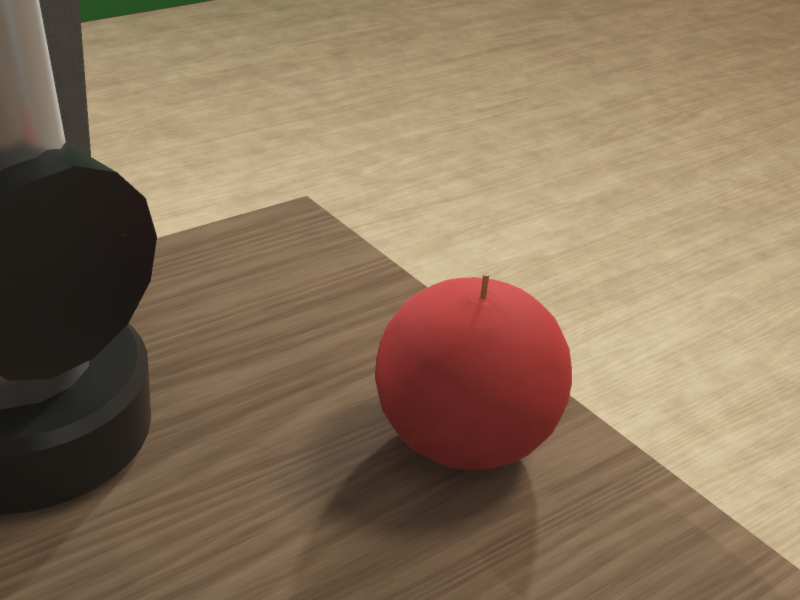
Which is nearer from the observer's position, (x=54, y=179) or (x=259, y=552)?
(x=54, y=179)

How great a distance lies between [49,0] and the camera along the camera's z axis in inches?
33.32

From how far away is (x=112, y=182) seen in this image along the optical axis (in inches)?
15.79

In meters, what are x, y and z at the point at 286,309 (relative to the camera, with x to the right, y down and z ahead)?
(-0.053, 0.004, 0.561)

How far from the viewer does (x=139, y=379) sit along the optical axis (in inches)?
17.95

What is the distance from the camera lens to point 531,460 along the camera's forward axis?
0.483 metres

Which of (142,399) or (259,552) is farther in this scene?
(142,399)

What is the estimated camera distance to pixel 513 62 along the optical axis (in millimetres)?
3024

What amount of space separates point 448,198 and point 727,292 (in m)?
0.577

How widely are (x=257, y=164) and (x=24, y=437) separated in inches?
81.49

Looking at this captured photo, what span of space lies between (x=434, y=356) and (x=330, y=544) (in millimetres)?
78

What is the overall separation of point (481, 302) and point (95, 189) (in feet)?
0.478

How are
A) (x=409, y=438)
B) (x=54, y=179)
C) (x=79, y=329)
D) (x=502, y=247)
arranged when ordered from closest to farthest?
1. (x=54, y=179)
2. (x=79, y=329)
3. (x=409, y=438)
4. (x=502, y=247)

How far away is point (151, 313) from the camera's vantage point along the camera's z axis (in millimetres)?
550

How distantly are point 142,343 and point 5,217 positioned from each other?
0.370 feet

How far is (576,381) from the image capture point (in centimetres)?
191.1

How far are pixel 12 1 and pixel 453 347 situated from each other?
189 mm

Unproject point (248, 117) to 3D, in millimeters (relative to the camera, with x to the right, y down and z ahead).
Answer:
(-334, -403, 2642)

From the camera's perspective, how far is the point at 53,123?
15.57 inches

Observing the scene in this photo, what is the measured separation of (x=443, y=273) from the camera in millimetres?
2155

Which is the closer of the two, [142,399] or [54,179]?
[54,179]

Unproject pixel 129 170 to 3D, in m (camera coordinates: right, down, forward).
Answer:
(-0.541, -0.259, 2.396)

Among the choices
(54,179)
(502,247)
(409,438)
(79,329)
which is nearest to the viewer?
(54,179)
